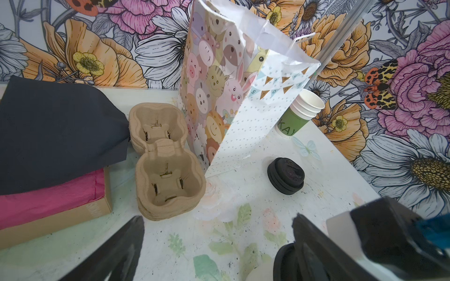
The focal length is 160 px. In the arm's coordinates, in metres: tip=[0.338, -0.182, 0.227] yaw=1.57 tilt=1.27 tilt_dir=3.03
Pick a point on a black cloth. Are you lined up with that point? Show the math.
Black cloth: pixel (64, 133)
Spot straight below the gripper: (173, 274)
Gap right in the picture: about -0.217 m
Gap up in the picture: about 0.163 m
Picture right, in the arm's axes = (cos(yaw), sin(yaw)) = (cos(1.57), sin(1.57)) = (0.001, 1.000)
Picture up, in the arm's axes = (-sin(yaw), cos(yaw)) = (-1.000, 0.001)
Move = gap right * picture right + gap up * picture up = -0.217 * (0.001, 1.000) + 0.163 * (-1.000, 0.001) = (-0.163, -0.217) m
New position = tip + move = (0.338, -0.182) + (-0.163, -0.217) = (0.175, -0.399) m
Length of the move = sqrt((-0.163)^2 + (-0.217)^2) = 0.271 m
Lined up (within 0.02 m)? 0.271 >= 0.02, so no
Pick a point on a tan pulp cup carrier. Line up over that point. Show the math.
Tan pulp cup carrier: pixel (171, 182)
Spot straight below the gripper: (173, 274)
Gap right in the picture: about -0.031 m
Gap up in the picture: about 0.120 m
Picture right, in the arm's axes = (cos(yaw), sin(yaw)) = (cos(1.57), sin(1.57)) = (0.001, 1.000)
Picture up, in the arm's axes = (-sin(yaw), cos(yaw)) = (-1.000, 0.001)
Move = gap right * picture right + gap up * picture up = -0.031 * (0.001, 1.000) + 0.120 * (-1.000, 0.001) = (-0.120, -0.031) m
New position = tip + move = (0.338, -0.182) + (-0.120, -0.031) = (0.218, -0.213) m
Length of the move = sqrt((-0.120)^2 + (-0.031)^2) = 0.124 m
Already lined up (within 0.02 m)? 0.124 >= 0.02, so no
